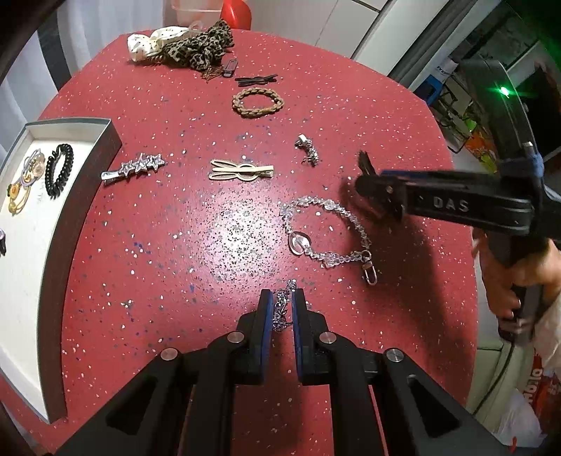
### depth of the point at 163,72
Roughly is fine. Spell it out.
one hundred ninety-six millimetres

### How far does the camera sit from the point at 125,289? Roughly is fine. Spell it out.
one hundred thirty millimetres

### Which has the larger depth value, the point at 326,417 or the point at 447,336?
the point at 447,336

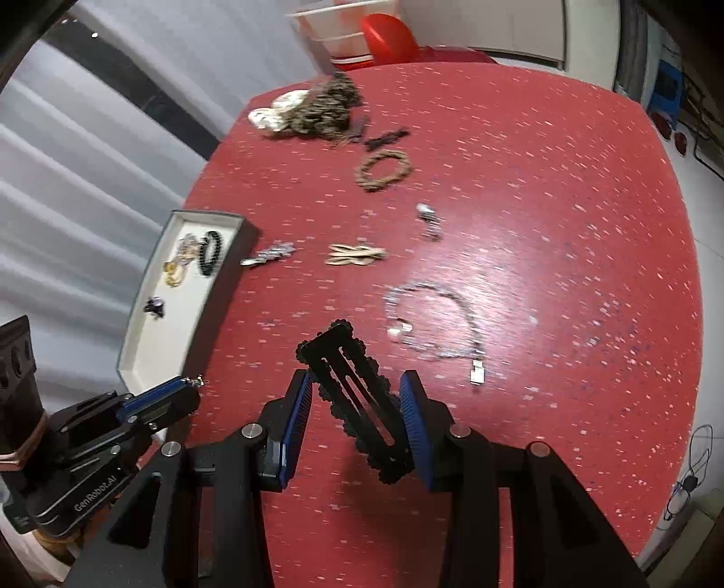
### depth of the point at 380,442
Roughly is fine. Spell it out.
one hundred thirteen millimetres

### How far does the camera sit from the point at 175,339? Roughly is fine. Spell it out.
three hundred twenty millimetres

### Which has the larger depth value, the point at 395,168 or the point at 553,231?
the point at 395,168

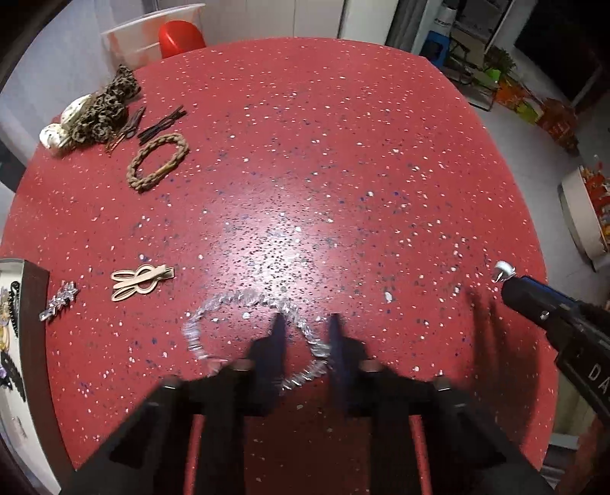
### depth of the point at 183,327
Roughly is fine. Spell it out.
one hundred twenty-two millimetres

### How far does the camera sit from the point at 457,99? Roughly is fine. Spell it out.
two hundred twenty-seven millimetres

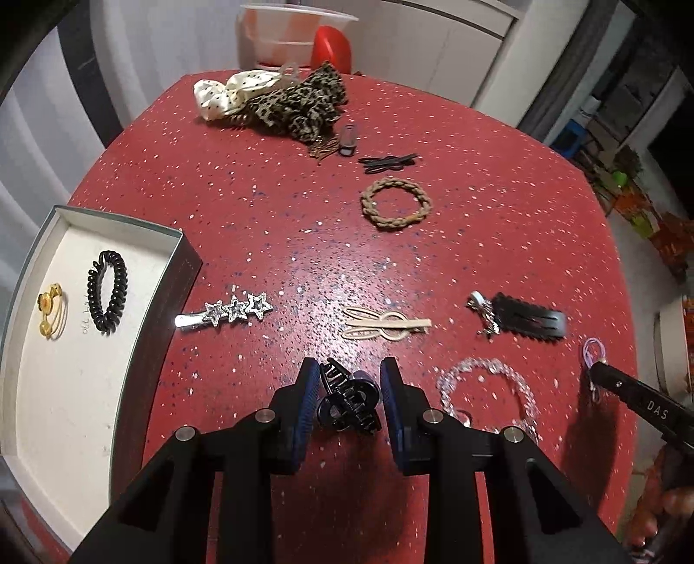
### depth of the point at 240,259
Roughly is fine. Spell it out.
one hundred seventy-one millimetres

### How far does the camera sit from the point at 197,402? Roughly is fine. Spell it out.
one hundred thirty-three millimetres

